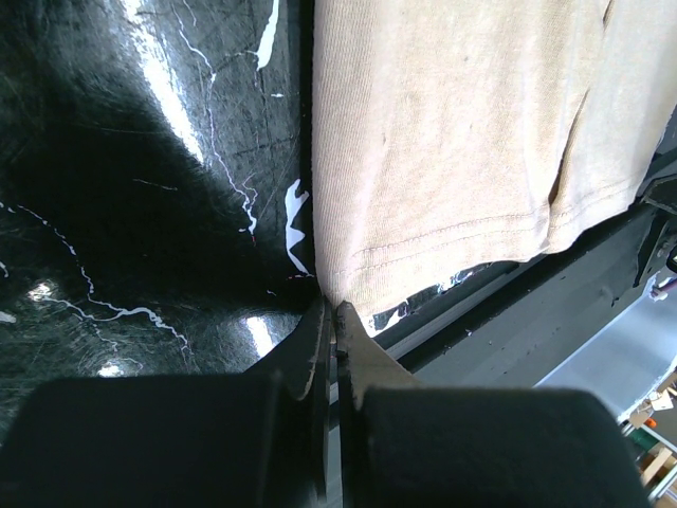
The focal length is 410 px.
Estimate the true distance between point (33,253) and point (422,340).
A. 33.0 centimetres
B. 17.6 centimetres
B
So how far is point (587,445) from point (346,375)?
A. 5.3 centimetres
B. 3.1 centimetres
A
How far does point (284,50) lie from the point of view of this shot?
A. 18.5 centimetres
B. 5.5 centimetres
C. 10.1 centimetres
C
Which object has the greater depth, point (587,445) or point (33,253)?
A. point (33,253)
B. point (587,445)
A
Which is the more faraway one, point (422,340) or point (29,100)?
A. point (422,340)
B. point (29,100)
A
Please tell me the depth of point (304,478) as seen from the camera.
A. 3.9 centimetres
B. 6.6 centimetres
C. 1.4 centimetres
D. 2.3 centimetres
B
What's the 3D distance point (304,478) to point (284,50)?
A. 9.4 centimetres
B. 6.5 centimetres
A
